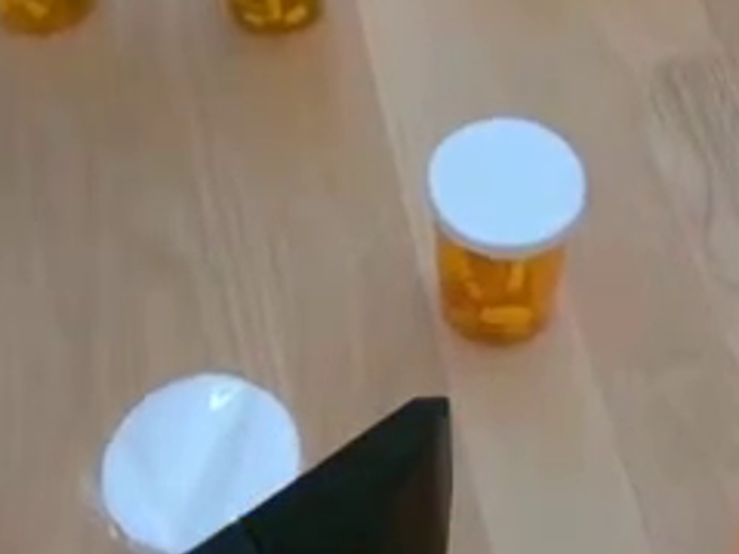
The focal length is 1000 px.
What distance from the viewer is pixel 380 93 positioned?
381 mm

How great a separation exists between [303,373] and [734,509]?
0.14 m

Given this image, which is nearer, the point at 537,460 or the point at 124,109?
the point at 537,460

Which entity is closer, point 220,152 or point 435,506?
point 435,506

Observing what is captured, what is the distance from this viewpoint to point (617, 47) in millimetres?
387

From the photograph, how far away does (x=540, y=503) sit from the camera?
29.5 cm

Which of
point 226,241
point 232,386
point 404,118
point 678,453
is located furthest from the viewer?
point 404,118

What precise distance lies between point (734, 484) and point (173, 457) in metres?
0.16

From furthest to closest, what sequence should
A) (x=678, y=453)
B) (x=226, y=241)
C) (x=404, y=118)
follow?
(x=404, y=118) > (x=226, y=241) > (x=678, y=453)

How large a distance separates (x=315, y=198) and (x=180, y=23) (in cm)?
10.2

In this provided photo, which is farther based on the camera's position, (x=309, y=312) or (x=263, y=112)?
(x=263, y=112)

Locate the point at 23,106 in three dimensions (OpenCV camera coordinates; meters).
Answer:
(-0.123, -0.062, 0.387)

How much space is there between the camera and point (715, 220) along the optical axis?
0.34m

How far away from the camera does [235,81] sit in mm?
388

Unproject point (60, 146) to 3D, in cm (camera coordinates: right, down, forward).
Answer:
(-10.7, -4.7, 37.7)

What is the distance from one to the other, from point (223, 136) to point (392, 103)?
63mm

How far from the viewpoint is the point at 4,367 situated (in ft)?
1.09

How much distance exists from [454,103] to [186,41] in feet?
0.35

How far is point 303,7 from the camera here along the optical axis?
1.286 ft

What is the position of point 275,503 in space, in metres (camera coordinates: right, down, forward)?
(-0.007, 0.018, 0.081)

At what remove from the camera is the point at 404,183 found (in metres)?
0.36

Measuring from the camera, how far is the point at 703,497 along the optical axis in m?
0.29
